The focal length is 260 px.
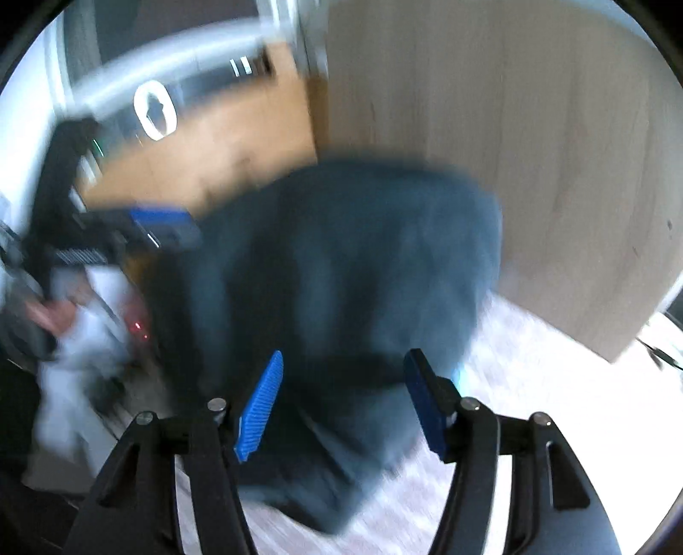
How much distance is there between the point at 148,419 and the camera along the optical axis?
5.6cm

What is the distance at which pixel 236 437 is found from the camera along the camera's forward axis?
2.37 inches

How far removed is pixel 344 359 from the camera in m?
0.121

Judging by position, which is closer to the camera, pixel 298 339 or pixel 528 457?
pixel 528 457

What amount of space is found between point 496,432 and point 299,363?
9.6cm

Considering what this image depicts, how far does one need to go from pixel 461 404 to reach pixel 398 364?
50 millimetres

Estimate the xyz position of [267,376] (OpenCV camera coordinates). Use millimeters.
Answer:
(-29, 35, 93)

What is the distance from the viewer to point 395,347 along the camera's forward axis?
0.121 m

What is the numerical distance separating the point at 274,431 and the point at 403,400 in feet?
0.209

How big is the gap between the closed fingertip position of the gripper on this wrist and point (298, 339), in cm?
2.5

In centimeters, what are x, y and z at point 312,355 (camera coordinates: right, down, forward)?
(-1.5, 3.5, 12.6)

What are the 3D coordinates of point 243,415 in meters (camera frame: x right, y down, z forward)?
(-0.030, 0.040, 0.068)

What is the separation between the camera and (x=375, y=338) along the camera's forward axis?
123 millimetres

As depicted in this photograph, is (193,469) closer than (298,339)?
Yes

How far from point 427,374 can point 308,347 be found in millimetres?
63

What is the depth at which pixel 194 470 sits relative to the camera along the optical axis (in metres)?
0.043

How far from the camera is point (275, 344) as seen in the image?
134mm

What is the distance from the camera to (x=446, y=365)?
122 millimetres

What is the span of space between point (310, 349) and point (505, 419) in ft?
0.309

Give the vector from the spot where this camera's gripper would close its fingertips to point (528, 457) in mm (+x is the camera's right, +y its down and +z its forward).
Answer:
(51, 12, -83)

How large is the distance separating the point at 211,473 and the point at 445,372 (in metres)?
0.113

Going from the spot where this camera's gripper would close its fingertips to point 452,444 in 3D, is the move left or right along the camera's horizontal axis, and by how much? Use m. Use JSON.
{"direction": "right", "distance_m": 0.030}

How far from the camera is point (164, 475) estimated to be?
0.141 ft
